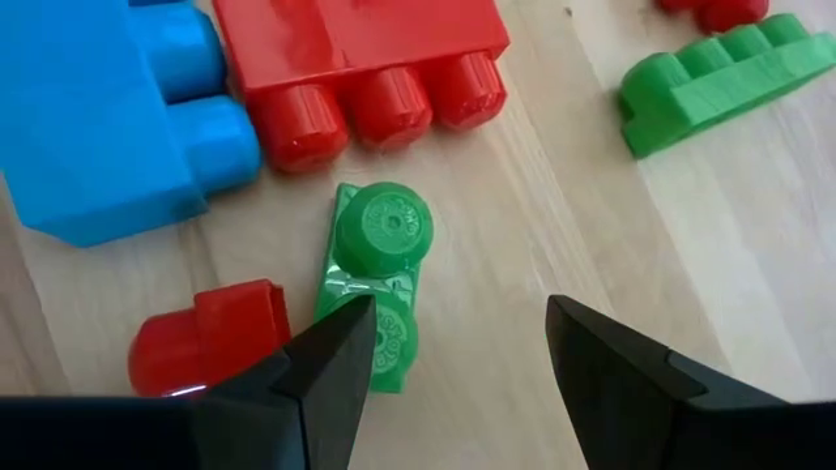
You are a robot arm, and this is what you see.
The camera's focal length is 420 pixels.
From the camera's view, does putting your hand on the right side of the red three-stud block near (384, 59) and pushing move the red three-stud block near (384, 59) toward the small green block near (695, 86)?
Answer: No.
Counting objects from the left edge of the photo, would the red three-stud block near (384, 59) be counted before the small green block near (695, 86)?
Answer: Yes.
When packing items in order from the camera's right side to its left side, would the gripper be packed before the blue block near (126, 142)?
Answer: Yes.
